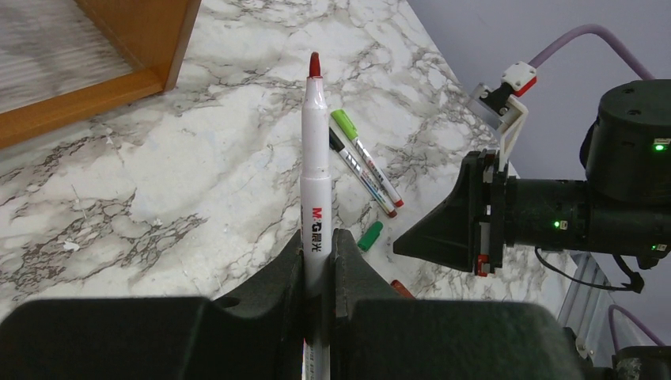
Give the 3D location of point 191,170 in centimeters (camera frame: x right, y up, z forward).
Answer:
(-12.8, 2.1, 29.7)

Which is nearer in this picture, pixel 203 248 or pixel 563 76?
pixel 203 248

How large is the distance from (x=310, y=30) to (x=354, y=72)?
81 millimetres

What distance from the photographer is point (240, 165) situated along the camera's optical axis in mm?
326

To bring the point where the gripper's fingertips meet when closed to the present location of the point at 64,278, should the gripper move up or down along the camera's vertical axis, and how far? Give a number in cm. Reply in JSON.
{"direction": "down", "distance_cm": 3.7}

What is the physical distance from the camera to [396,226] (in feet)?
1.347

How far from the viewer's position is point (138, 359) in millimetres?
31

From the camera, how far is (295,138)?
1.232ft

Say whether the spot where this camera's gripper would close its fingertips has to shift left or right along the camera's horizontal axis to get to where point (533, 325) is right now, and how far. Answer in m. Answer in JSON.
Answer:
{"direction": "right", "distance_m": 0.026}

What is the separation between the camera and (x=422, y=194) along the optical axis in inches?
18.18

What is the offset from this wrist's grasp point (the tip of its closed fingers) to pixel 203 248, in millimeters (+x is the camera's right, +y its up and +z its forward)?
(-103, -26, 129)

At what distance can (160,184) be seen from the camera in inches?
10.94

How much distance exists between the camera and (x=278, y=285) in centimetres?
8.5

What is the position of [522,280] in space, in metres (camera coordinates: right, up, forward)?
(0.280, -0.131, 0.518)

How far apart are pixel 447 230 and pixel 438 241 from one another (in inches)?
0.55

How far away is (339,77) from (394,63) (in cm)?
13.8

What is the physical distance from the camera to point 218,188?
0.305 meters

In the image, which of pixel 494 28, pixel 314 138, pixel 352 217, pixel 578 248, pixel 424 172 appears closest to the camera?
pixel 314 138

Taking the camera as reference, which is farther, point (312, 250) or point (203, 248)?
point (203, 248)

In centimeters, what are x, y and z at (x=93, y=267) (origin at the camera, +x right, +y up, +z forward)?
(-16.8, -5.0, 23.3)

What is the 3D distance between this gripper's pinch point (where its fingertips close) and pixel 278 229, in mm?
181

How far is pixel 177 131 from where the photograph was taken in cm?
30.3

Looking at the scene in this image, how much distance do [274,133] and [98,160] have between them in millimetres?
159

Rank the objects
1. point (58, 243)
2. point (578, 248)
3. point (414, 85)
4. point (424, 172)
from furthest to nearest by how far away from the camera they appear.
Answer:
1. point (414, 85)
2. point (424, 172)
3. point (578, 248)
4. point (58, 243)

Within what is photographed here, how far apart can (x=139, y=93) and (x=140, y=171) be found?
0.208ft

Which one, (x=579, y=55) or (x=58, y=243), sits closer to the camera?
(x=58, y=243)

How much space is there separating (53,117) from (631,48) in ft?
2.360
